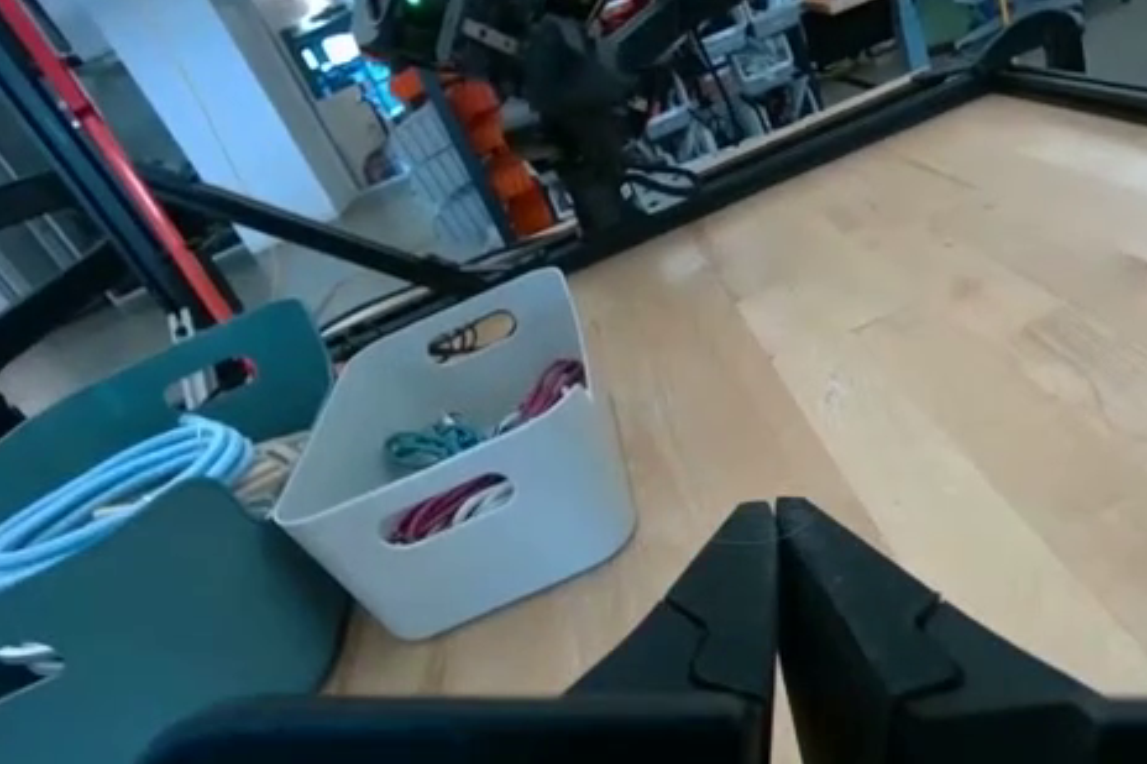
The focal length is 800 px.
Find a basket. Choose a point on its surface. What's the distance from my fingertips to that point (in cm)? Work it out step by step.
Where the fingertips would meet: pixel (771, 532), depth ≈ 10.9 cm
Basket: pixel (431, 584), depth ≈ 34.0 cm
Forward = object depth − fingertip depth = 34.0 − 10.9 = 23.1 cm
Right of the fingertips ≈ -12.2 cm
Down from the fingertips ≈ 6.2 cm
Total distance = √(forward² + right² + down²) = √(23.1² + (-12.2)² + 6.2²) = 26.8 cm
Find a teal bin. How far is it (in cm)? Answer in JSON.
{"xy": [189, 619], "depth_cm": 30.4}
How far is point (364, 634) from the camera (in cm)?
37.5
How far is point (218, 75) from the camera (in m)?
3.877
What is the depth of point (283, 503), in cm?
34.2
